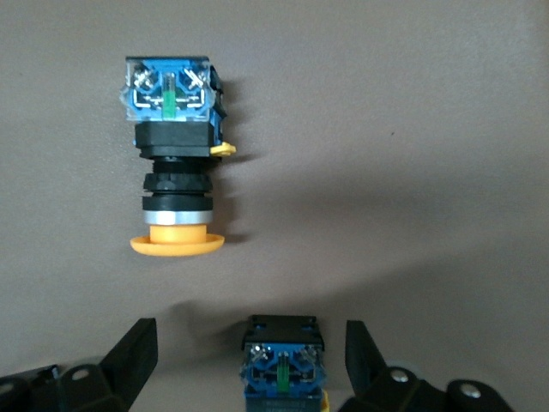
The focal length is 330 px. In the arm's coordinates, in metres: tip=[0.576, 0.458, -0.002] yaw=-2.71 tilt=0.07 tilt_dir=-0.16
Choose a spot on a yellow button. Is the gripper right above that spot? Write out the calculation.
Yellow button: pixel (281, 365)
Spot straight below the gripper: (254, 328)
Error right in the picture ~ 0.014 m
Error up in the picture ~ -0.005 m
Picture right, in the arm's axes = (cos(yaw), sin(yaw)) = (cos(-2.71), sin(-2.71)) = (-0.908, -0.418)
Picture up, in the arm's axes = (-sin(yaw), cos(yaw)) = (0.418, -0.908)
Move = error right * picture right + error up * picture up = 0.014 * (-0.908, -0.418) + (-0.005) * (0.418, -0.908) = (-0.015, -0.001) m
New position = tip + move = (0.576, 0.458) + (-0.015, -0.001) = (0.561, 0.457) m
Length of the move = sqrt((-0.015)**2 + (-0.001)**2) = 0.015 m
Lined up (within 0.02 m)? 0.015 < 0.02, so yes
